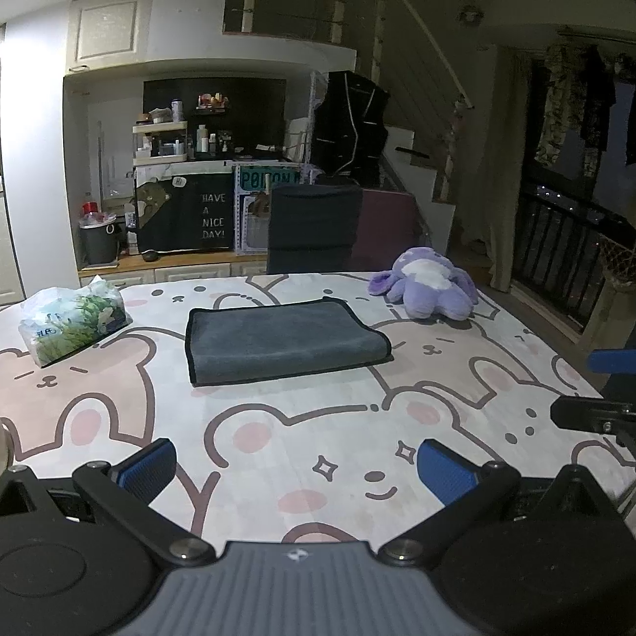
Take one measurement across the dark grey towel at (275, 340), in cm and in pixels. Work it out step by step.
Actual size ≈ 30.2 cm
Edges: (186, 348), (379, 332)
Size in pixels = √((379 − 186)² + (348 − 332)²) = 194 px
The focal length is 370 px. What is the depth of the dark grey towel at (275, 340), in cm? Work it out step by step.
Depth = focal length × actual size / size in pixels = 370 × 30.2 / 194 = 57.6 cm
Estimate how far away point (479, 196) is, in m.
2.781
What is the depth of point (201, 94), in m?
1.880
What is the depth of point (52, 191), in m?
1.621
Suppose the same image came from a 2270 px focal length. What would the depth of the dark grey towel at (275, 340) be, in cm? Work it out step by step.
Depth = focal length × actual size / size in pixels = 2270 × 30.2 / 194 = 353.4 cm
